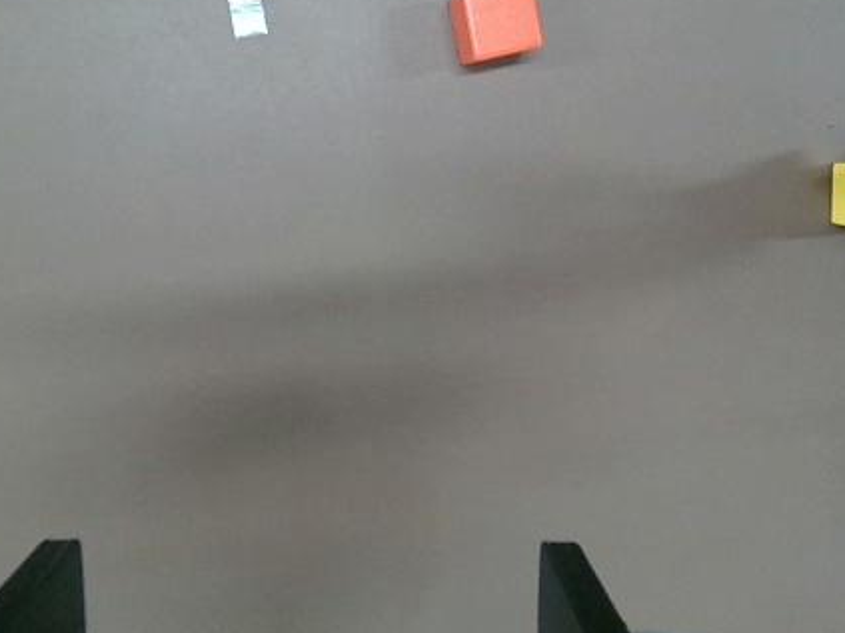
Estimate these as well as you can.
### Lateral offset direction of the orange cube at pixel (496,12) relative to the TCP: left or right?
right

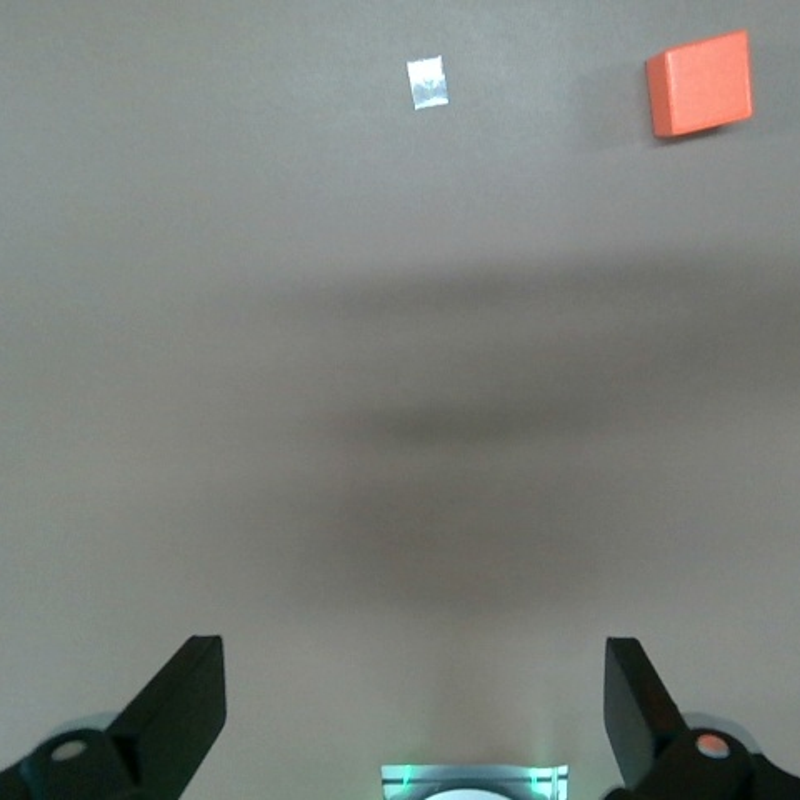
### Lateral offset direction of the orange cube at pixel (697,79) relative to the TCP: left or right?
right

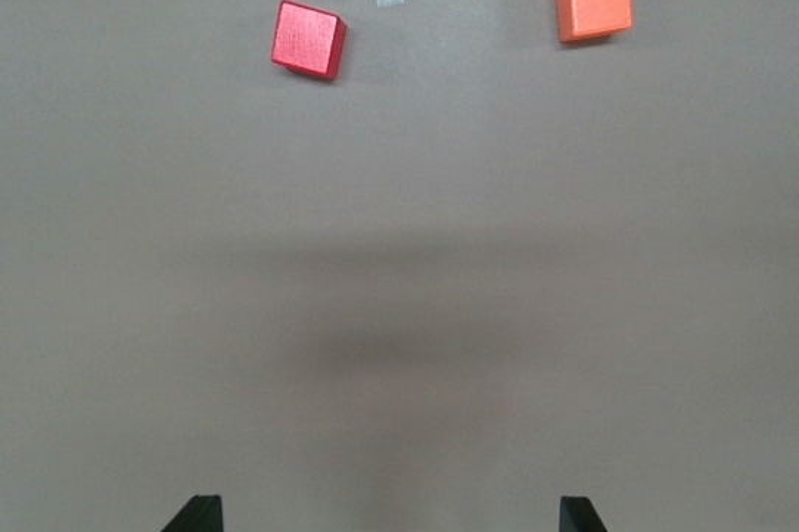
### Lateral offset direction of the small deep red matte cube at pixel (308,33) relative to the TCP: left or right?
left

